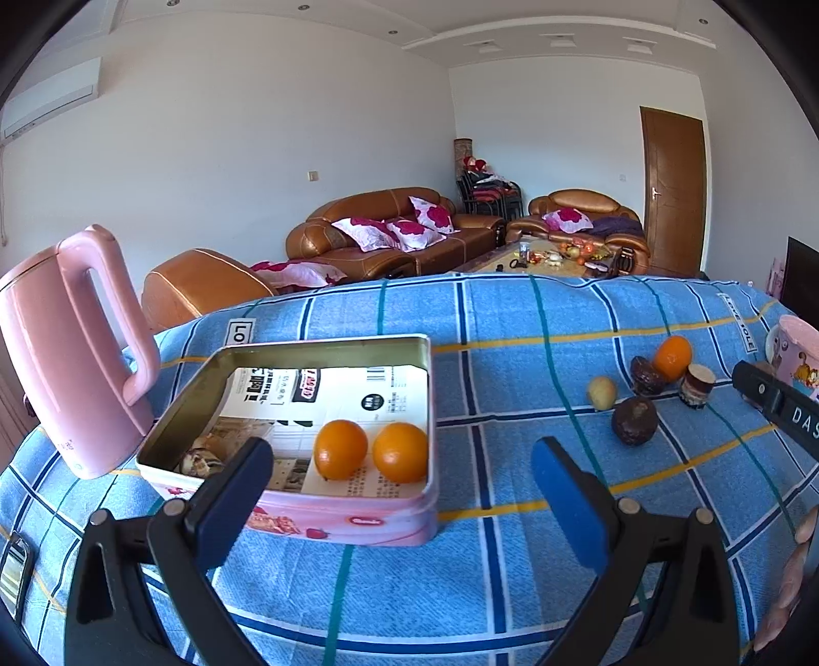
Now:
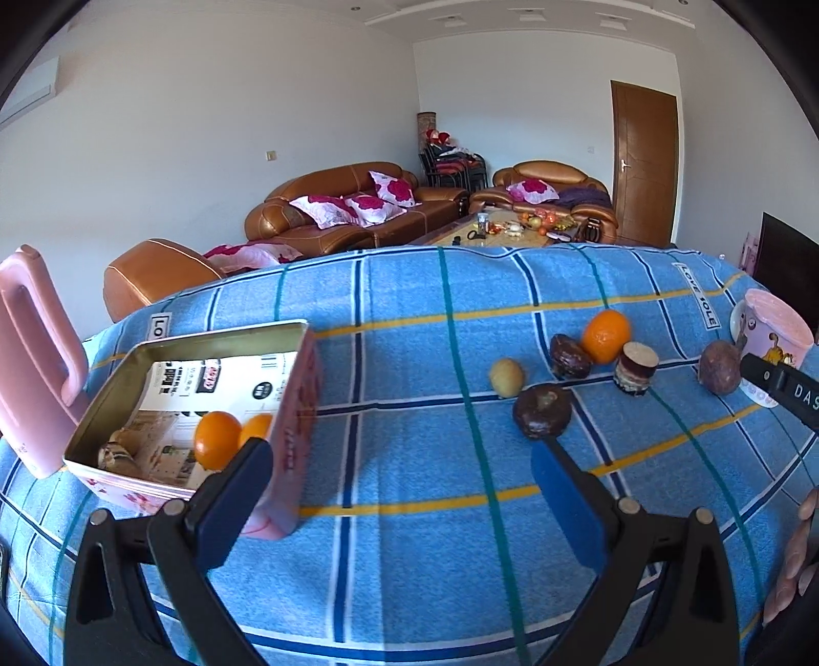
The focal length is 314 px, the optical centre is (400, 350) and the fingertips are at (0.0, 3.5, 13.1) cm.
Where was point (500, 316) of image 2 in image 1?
[587, 340]
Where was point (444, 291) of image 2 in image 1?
[540, 315]
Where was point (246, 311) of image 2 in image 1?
[346, 324]
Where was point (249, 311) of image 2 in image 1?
[348, 324]
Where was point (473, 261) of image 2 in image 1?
[562, 290]
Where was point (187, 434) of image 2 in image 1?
[290, 443]
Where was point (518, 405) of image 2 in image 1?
[616, 415]
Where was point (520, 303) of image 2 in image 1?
[602, 328]
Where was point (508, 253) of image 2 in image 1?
[586, 284]
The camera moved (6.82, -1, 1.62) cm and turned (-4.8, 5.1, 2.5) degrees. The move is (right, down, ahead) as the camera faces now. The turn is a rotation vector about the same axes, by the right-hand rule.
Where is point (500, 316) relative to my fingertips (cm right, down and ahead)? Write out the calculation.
Match in image 1: (587, 340)
Lens distortion: too large to triangulate
Depth ≈ 25.7 cm
Right of the camera ≈ 8.5 cm
Down from the camera ≈ -2.9 cm
Offset = (right, down, depth) - fingertips = (8.5, -2.9, 25.7) - (0.0, 3.5, 13.1) = (8.5, -6.4, 12.6) cm
Between the fingers? no
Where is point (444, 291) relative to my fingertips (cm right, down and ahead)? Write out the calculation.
Match in image 1: (540, 315)
Lens distortion: too large to triangulate
Depth ≈ 26.8 cm
Right of the camera = (x - centre x) × depth / focal length = (444 - 400) × 26.8 / 314 = 3.8 cm
Down from the camera = (y - centre y) × depth / focal length = (291 - 350) × 26.8 / 314 = -5.0 cm
Offset = (right, down, depth) - fingertips = (3.8, -5.0, 26.8) - (0.0, 3.5, 13.1) = (3.8, -8.5, 13.7) cm
Between the fingers? no
